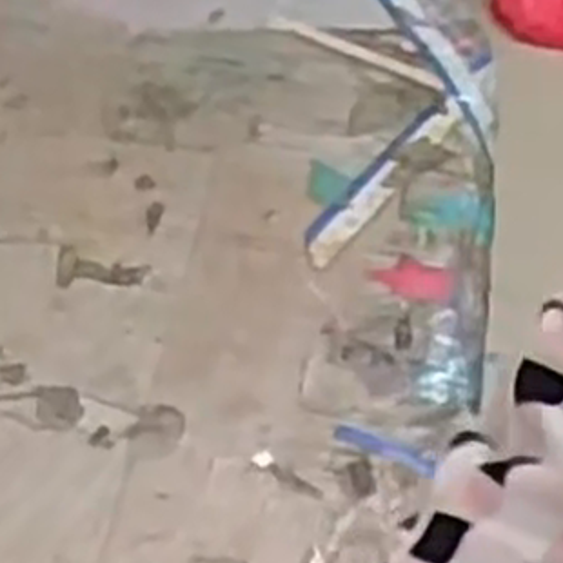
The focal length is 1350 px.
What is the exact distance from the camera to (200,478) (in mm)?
430

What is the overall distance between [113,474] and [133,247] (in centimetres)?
11.1

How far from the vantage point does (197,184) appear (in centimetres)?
54.3

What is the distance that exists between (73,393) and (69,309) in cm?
4.5

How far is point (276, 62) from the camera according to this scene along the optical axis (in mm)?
620

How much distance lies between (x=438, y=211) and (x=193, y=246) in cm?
9.8

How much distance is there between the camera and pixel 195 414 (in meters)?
0.450

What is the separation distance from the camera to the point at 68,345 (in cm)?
47.2

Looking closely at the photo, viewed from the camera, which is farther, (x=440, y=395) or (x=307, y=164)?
(x=307, y=164)

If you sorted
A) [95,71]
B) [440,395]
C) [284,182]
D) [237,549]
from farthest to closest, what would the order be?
1. [95,71]
2. [284,182]
3. [440,395]
4. [237,549]

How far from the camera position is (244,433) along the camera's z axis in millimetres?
445

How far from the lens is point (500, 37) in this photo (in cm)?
209.1

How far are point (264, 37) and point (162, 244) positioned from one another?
16.4 centimetres

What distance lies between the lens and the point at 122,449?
0.436 meters

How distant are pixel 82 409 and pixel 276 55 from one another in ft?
0.786

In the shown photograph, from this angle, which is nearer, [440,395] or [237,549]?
[237,549]

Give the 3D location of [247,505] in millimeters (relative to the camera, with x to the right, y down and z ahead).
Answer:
(-11, 69, 423)

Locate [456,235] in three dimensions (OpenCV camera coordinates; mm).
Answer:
(66, -18, 525)

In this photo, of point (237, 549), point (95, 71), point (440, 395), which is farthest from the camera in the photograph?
point (95, 71)

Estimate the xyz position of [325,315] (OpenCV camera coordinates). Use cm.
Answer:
(1.6, 1.2, 48.9)

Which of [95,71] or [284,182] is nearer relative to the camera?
[284,182]

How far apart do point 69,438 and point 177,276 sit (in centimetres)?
8.7

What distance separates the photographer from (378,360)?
471 millimetres
